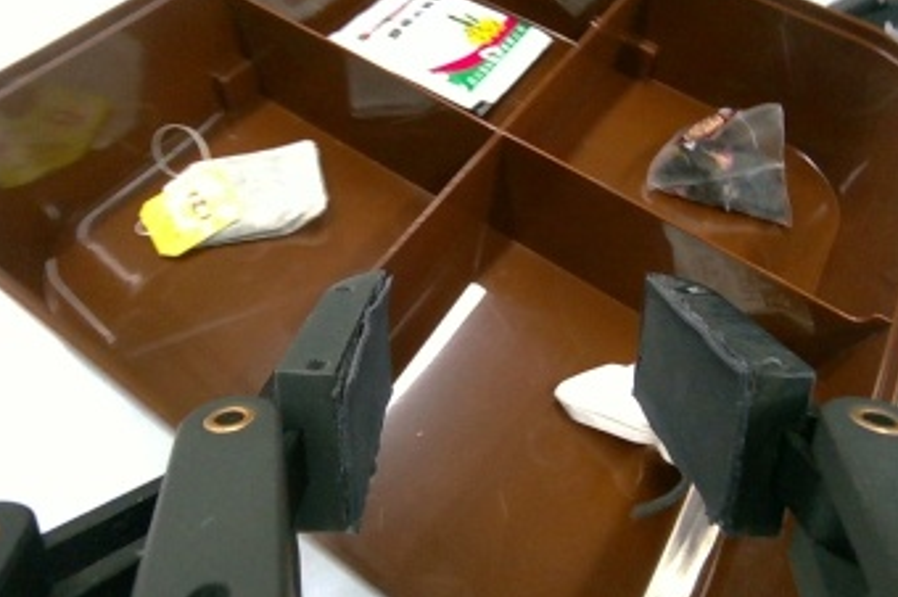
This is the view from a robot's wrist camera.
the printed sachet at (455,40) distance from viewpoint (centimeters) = 26.7
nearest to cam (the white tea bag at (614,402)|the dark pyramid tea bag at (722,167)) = white tea bag
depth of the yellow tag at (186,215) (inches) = 8.1
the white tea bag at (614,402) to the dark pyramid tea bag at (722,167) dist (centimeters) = 11.0
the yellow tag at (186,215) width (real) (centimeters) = 3.3
